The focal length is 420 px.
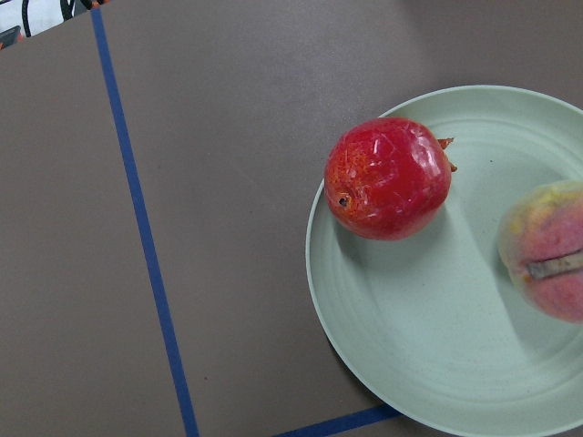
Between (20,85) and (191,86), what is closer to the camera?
(191,86)

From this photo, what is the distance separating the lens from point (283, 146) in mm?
337

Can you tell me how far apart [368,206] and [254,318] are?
134 millimetres

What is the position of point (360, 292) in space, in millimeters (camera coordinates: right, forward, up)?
(49, 299, -54)

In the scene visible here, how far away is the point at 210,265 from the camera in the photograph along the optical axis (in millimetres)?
333

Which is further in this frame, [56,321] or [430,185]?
[56,321]

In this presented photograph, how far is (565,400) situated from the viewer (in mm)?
258

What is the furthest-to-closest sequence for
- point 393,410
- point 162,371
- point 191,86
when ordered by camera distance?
point 191,86 → point 162,371 → point 393,410

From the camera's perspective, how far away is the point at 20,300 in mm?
359

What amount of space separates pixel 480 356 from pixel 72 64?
41.7 centimetres

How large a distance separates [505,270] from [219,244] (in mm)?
209

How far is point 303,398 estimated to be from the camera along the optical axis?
1.001ft

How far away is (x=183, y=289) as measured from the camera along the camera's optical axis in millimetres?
334

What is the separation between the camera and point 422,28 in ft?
1.088

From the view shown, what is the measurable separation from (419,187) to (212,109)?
19.4 centimetres

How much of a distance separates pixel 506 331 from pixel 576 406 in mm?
55

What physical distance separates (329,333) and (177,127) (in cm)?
21.1

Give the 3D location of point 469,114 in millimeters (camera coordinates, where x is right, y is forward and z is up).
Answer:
(126, 299, 73)

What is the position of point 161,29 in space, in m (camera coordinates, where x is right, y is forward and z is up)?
(-0.116, 0.374, 0.167)

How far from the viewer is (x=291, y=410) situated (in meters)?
0.305

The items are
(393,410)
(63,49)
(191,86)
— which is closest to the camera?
(393,410)

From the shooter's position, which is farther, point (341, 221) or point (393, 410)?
point (393, 410)

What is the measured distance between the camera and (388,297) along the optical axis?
29.7 centimetres
